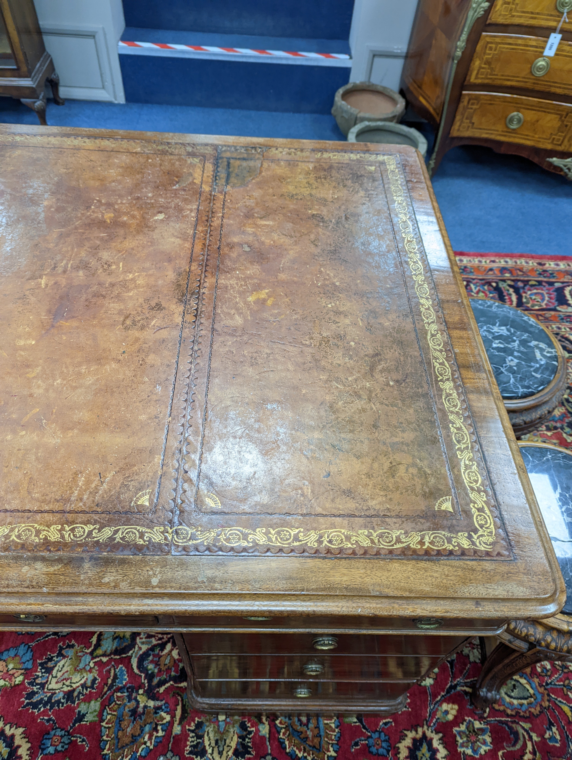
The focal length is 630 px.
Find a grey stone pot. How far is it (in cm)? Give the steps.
Pixel: (388, 134)
Opposite edges: (350, 129), (426, 140)
Apparent size = √((426 − 350)² + (140 − 129)²) = 77 px
Physical size ≈ 31.7 cm
Distance = focal length × physical size / apparent size = 630 × 31.7 / 77 = 259.4 cm
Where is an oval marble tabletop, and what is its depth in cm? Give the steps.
Pixel: (515, 349)
Opposite edges: (484, 299), (541, 390)
Apparent size = √((541 − 484)² + (390 − 299)²) = 107 px
Physical size ≈ 28.0 cm
Distance = focal length × physical size / apparent size = 630 × 28.0 / 107 = 164.9 cm
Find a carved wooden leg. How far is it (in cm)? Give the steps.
Pixel: (505, 671)
Opposite edges: (471, 695), (540, 647)
Apparent size = √((540 − 471)² + (695 − 647)²) = 84 px
Physical size ≈ 18.7 cm
Distance = focal length × physical size / apparent size = 630 × 18.7 / 84 = 140.2 cm
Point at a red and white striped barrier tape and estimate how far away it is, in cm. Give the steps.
Pixel: (228, 52)
Opposite edges: (118, 45), (351, 58)
Apparent size = √((351 − 118)² + (58 − 45)²) = 233 px
Physical size ≈ 103.3 cm
Distance = focal length × physical size / apparent size = 630 × 103.3 / 233 = 279.3 cm
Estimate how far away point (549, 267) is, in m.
2.38
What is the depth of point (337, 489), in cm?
113.8
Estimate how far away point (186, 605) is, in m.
1.04
